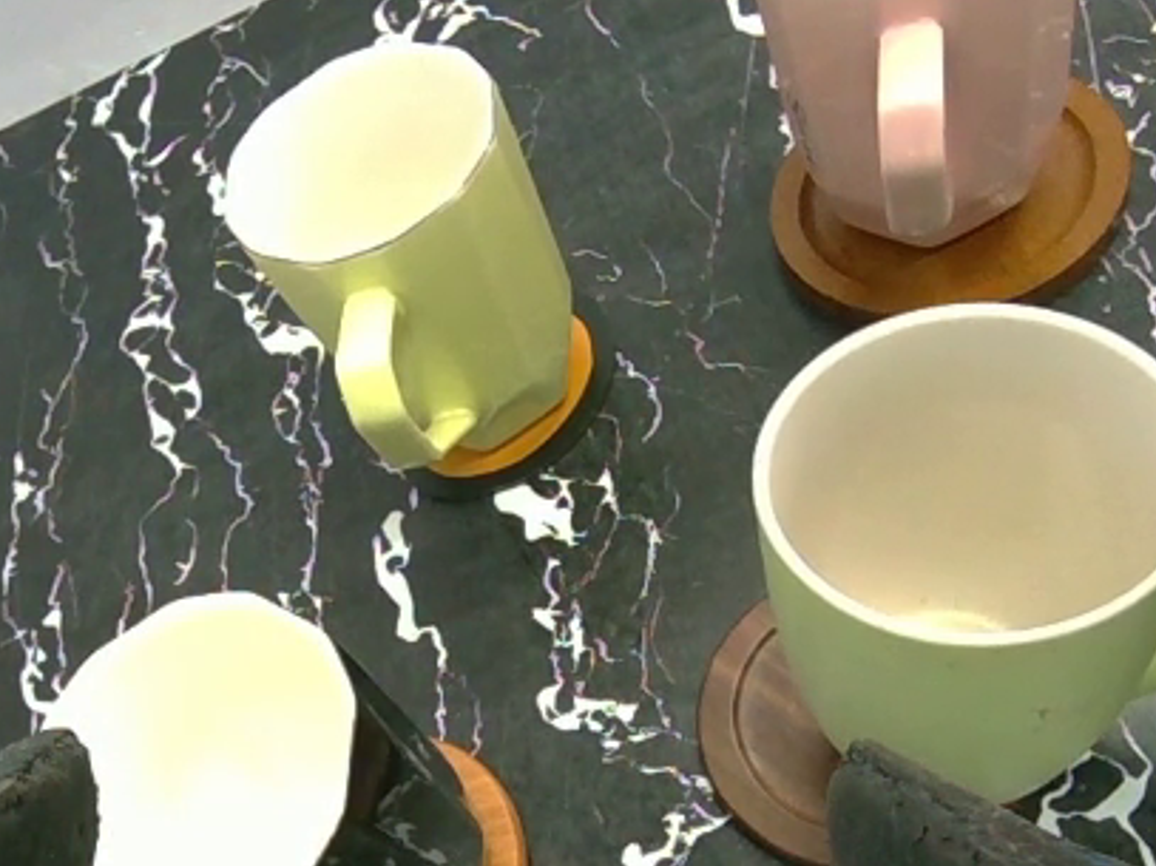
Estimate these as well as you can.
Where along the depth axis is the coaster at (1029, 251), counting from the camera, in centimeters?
Maybe 37.2 cm.
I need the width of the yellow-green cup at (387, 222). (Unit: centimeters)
Probably around 7.4 cm.
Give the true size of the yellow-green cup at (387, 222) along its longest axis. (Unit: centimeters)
Roughly 12.3 cm.
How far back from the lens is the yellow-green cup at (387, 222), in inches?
Around 12.8 in.
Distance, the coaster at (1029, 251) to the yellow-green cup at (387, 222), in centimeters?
I'd say 19.8 cm.
